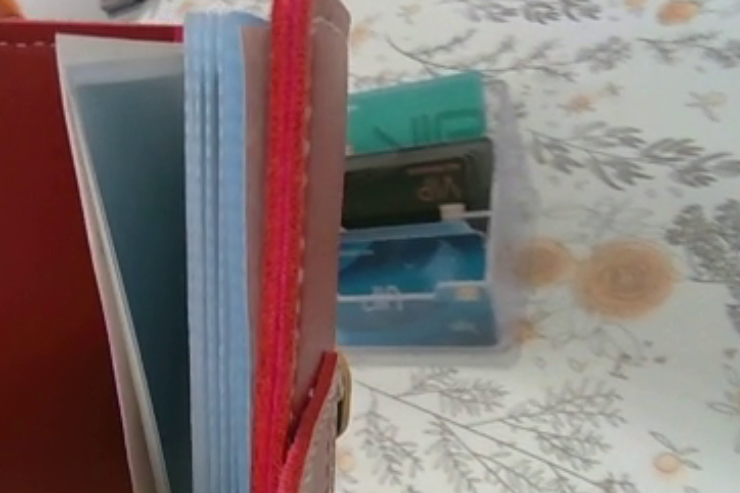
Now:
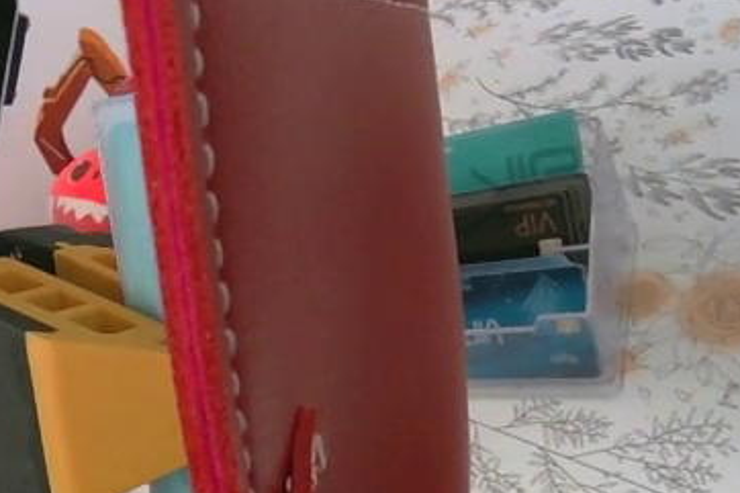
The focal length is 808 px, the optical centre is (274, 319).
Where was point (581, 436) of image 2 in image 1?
[477, 405]
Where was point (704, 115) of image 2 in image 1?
[607, 83]
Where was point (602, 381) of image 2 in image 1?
[498, 350]
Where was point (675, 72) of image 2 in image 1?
[581, 38]
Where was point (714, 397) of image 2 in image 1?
[606, 368]
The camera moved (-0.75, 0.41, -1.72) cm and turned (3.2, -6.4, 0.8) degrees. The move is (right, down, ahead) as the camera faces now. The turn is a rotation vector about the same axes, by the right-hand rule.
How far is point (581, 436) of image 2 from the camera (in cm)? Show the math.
Match in image 1: (477, 405)
Lens distortion: small
Without the rotation = (477, 405) rotated by (-3.2, 6.4, -0.8) degrees = (580, 451)
Disparity in y = 451 - 436 = 15 px
Pixels from centre = 451 - 319 = 132 px
Depth = (focal length * move down - pixels from centre * move ahead) / disparity = (808 * 0.41 - 132 * (-1.72)) / 15 = (331.28 - (-227.04)) / 15 = 558.32 / 15 = 37.2 cm
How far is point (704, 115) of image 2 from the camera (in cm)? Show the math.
Match in image 1: (607, 83)
Lens distortion: small
Without the rotation = (607, 83) rotated by (-3.2, 6.4, -0.8) degrees = (709, 115)
Disparity in x = 709 - 704 = 5 px, too small to triangulate
Depth: about 42.3 cm
